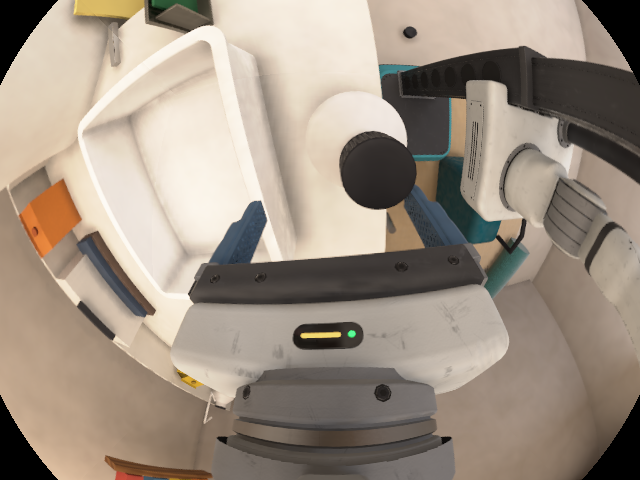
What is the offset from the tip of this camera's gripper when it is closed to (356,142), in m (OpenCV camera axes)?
(0.007, -0.016, -0.070)

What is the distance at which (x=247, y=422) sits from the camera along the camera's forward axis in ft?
0.11

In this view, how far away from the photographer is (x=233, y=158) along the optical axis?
0.34 m

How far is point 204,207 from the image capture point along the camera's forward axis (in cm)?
39.4

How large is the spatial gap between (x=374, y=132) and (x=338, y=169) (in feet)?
0.15

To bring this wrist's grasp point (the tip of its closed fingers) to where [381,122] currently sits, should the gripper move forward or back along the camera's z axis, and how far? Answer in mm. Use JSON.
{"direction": "back", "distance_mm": 37}

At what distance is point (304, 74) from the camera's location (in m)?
0.26

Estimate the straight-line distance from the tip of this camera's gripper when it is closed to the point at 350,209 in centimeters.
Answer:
24.4

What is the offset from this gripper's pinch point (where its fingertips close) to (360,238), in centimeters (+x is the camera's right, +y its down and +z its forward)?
(7.3, 2.6, 27.6)

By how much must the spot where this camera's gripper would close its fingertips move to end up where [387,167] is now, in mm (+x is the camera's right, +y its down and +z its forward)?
(21, -5, -68)

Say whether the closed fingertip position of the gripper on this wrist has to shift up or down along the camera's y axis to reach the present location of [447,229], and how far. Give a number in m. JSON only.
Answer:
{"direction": "down", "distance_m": 0.023}

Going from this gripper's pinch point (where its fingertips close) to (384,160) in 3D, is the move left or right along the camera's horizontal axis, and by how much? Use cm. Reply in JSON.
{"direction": "right", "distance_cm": 2.0}

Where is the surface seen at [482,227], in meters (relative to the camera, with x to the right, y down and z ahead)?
(0.816, -0.063, 0.859)

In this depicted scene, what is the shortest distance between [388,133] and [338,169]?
0.140ft

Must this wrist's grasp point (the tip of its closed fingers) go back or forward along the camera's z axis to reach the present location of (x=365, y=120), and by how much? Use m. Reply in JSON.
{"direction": "back", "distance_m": 0.039}

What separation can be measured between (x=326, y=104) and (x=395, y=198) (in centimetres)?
9.9

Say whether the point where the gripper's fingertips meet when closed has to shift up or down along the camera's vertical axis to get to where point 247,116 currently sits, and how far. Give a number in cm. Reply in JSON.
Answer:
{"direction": "up", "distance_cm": 12.0}

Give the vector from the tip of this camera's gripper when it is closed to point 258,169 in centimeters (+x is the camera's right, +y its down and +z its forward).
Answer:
(-8.8, -6.0, 9.2)

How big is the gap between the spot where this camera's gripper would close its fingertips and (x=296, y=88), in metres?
0.24

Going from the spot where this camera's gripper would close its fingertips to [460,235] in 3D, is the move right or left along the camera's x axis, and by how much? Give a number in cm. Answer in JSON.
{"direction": "right", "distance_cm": 6.2}
